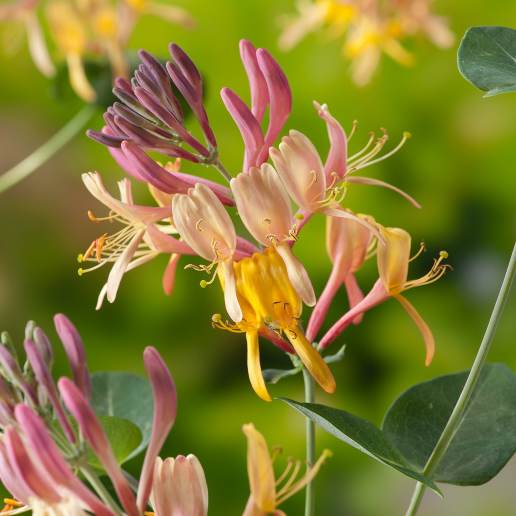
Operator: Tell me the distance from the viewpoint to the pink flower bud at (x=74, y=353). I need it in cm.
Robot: 20.4 centimetres
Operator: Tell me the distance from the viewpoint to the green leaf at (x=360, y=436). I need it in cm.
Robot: 20.9 centimetres
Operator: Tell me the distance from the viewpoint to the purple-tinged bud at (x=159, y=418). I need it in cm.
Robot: 21.4 centimetres
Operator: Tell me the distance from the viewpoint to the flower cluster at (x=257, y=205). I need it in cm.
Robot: 20.9 centimetres
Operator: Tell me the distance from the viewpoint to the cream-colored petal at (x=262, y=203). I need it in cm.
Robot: 20.9 centimetres
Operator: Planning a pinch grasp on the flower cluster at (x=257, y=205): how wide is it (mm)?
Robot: 70 millimetres
